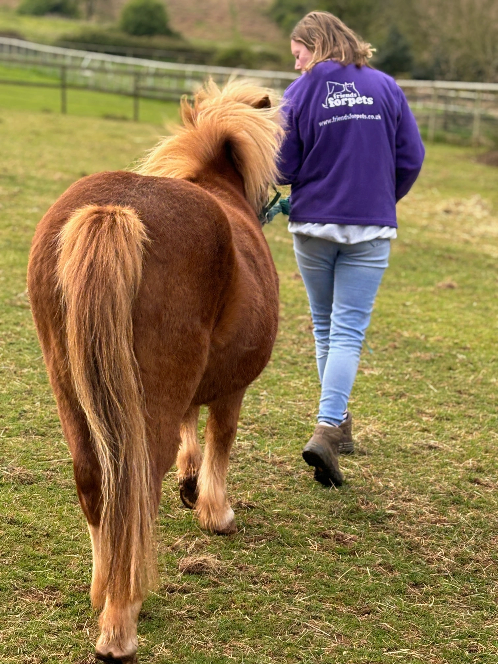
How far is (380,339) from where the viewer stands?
537 cm

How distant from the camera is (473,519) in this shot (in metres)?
3.02

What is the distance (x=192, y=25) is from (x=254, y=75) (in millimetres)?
30936

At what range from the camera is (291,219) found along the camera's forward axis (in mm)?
3229

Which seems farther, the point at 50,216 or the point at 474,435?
the point at 474,435

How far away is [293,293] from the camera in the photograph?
6320 millimetres

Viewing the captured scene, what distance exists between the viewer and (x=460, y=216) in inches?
424

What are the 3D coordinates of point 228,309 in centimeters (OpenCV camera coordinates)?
(-6, -7, 222)

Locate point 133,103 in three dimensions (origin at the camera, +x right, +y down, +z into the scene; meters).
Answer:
(-3.79, -7.49, 23.47)

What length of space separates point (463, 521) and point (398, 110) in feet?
5.87

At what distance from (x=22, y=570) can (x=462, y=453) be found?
2.25 meters

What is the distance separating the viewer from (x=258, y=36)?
49.7 meters

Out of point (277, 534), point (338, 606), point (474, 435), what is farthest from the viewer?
point (474, 435)

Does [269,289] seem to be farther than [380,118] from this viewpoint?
No

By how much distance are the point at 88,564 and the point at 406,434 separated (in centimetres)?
196

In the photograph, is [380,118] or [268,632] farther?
[380,118]

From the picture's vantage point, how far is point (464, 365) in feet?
16.3

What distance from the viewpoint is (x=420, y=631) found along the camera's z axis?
227 cm

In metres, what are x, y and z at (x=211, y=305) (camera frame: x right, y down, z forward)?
(-0.11, -0.08, 2.10)

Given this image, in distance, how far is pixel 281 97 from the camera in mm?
3082

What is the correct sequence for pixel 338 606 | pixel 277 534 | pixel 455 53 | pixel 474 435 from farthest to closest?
pixel 455 53
pixel 474 435
pixel 277 534
pixel 338 606

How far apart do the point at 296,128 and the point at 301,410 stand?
62.8 inches

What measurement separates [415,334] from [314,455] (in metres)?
2.74
